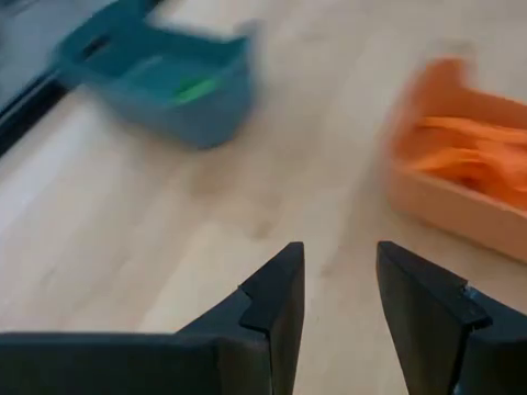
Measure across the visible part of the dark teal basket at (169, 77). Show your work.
True size ≈ 15.9 cm
Edges: (55, 53), (253, 94)
Apparent size = √((253 − 55)² + (94 − 53)²) = 202 px
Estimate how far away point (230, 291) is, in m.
0.22
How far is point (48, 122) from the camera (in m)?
0.32
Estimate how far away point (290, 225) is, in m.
0.24
